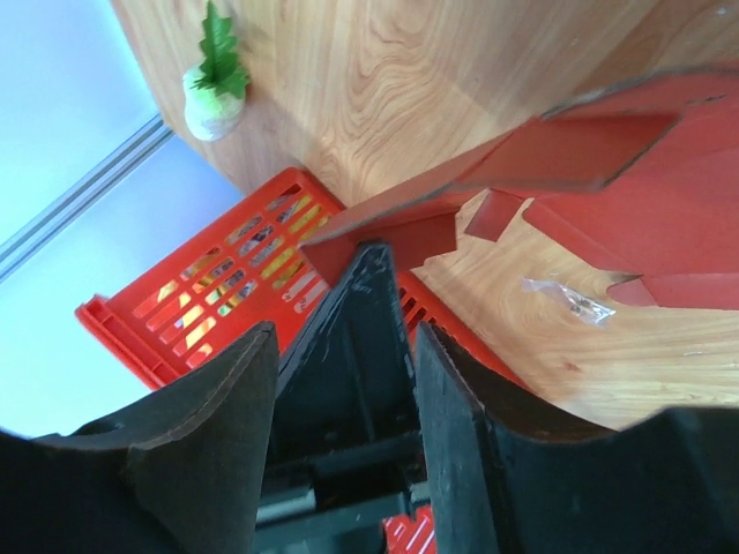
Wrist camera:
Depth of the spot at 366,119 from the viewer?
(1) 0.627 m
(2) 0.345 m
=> (2) 0.345 m
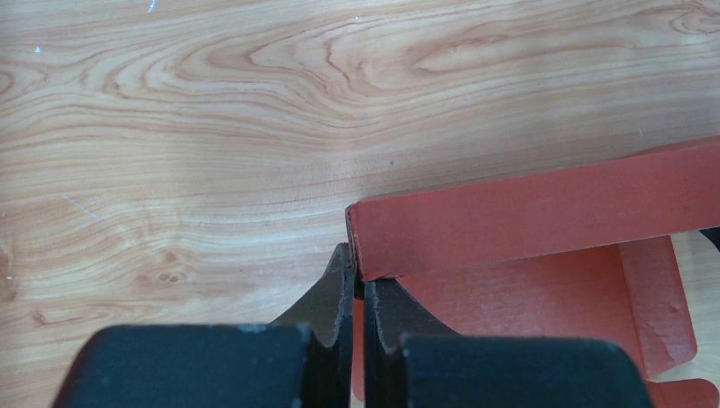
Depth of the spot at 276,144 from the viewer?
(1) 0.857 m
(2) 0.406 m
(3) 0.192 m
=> (3) 0.192 m
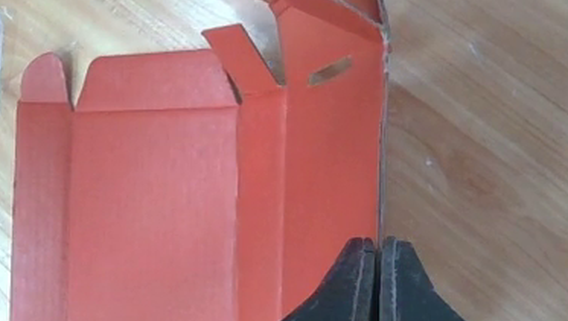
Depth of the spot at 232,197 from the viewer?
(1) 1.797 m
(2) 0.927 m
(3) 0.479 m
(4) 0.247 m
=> (4) 0.247 m
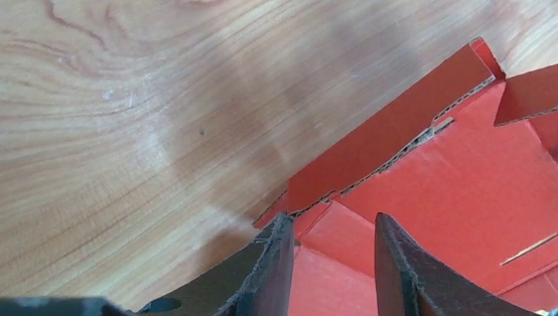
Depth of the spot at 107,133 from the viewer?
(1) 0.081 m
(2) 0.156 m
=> (2) 0.156 m
